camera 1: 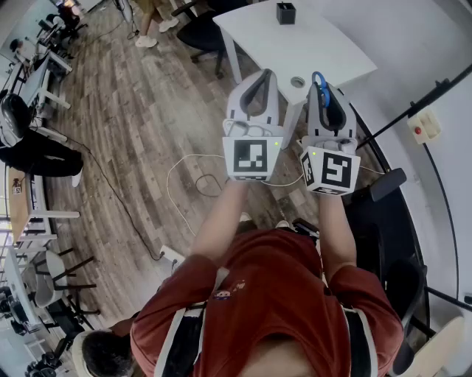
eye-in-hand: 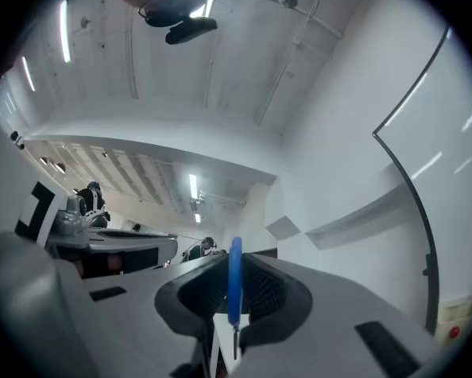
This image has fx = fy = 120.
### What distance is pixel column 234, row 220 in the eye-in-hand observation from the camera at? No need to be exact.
About 4.3 metres

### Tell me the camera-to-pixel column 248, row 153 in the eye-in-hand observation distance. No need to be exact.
About 1.4 metres

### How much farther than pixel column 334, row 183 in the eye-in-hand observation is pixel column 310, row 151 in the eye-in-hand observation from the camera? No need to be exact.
About 0.4 metres

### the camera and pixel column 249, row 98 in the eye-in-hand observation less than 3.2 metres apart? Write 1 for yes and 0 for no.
1

